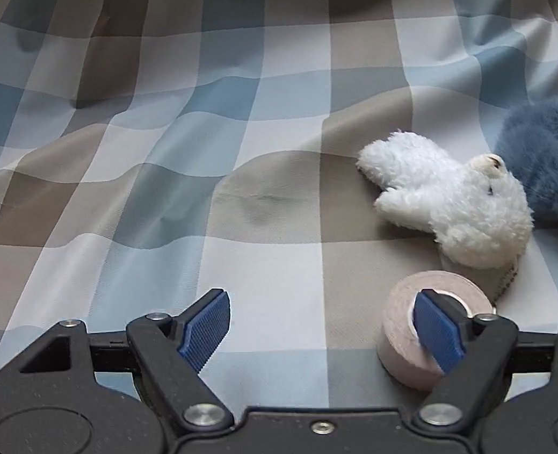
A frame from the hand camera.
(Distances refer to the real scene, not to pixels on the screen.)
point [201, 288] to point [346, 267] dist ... 7 cm
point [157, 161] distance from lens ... 26 cm
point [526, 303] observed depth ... 17 cm
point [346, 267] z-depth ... 20 cm
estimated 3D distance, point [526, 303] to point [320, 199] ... 13 cm
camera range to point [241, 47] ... 35 cm
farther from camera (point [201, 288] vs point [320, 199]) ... point [320, 199]
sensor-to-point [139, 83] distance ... 35 cm
